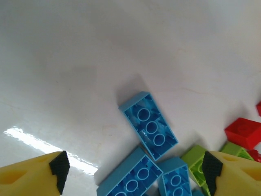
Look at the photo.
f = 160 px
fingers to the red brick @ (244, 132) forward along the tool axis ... 3.4 in.
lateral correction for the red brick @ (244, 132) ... Right.
